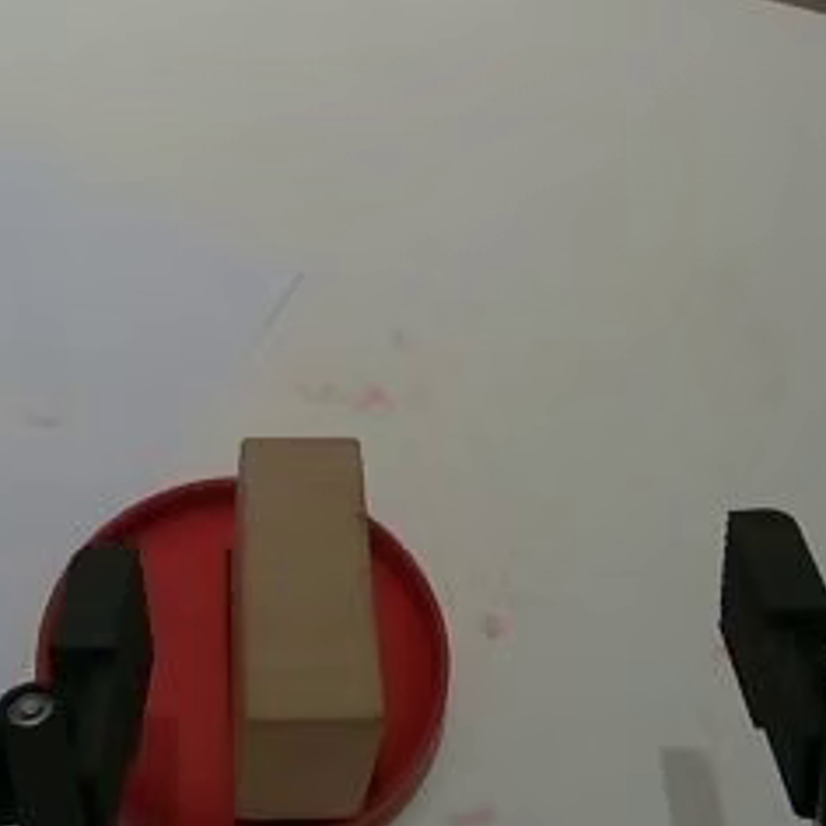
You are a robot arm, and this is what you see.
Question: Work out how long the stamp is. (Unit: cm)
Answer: About 5.3 centimetres, I think.

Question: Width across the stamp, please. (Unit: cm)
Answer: I'd estimate 1.9 centimetres.

